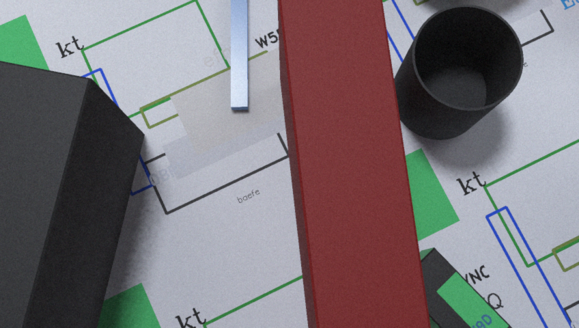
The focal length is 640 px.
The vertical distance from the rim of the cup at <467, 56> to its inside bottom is 4.8 centimeters.
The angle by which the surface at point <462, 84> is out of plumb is 90 deg.
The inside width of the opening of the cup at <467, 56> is 4.5 centimeters.
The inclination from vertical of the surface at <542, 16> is 90 deg.
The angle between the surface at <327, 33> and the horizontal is 0 deg.
